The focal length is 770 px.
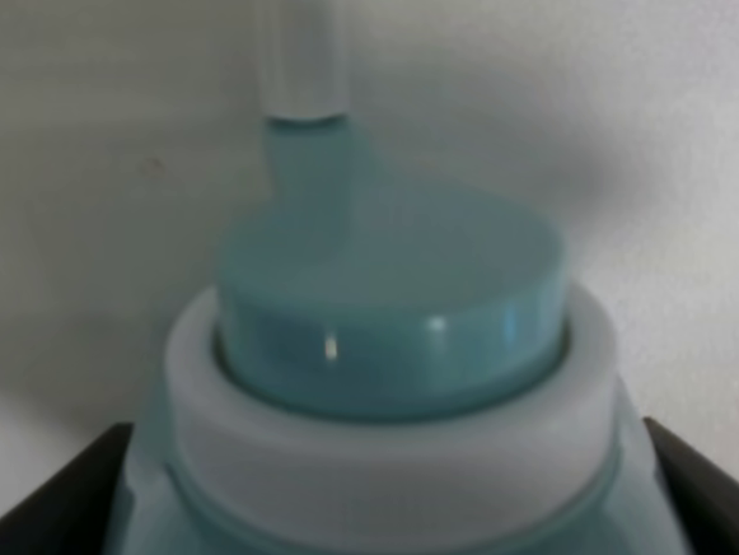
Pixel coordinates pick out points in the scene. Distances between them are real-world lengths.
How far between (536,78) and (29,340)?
3.49 inches

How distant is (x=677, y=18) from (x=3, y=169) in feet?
0.32

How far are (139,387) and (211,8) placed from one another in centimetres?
6.3

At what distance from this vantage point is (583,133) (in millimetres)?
116

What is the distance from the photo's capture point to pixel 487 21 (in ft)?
0.35

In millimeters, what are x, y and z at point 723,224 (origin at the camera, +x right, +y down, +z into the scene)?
(56, -8, 123)

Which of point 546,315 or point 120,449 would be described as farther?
point 546,315

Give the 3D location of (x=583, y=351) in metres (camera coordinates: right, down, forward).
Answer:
(0.036, 0.013, 0.132)

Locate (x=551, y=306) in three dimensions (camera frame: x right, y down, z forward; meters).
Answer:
(0.030, 0.005, 0.129)

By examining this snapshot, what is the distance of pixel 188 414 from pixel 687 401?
8.6 centimetres

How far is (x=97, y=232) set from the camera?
11.8cm

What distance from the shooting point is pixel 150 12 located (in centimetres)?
10.6

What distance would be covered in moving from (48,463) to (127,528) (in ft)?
0.14

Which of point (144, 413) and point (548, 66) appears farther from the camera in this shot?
point (144, 413)

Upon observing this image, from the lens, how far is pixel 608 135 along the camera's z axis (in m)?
0.12

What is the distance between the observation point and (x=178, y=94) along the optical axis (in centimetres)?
11.1

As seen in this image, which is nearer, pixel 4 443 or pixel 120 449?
pixel 120 449

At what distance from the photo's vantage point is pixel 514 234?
0.406 feet

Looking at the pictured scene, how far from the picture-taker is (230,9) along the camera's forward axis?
10.6 centimetres

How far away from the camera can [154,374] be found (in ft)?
0.42
